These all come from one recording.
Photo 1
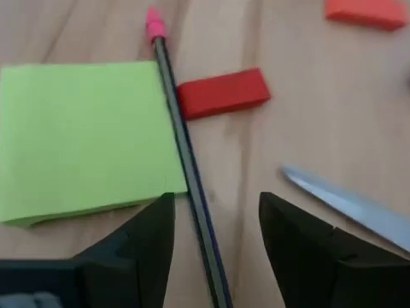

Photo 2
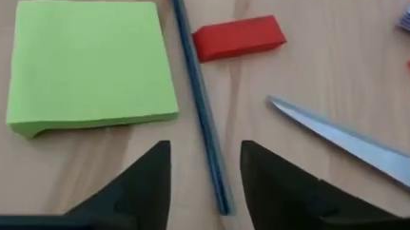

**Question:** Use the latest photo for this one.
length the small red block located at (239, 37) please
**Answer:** 5.0 cm.

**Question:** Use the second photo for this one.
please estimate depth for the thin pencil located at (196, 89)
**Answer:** Somewhere near 15.7 cm.

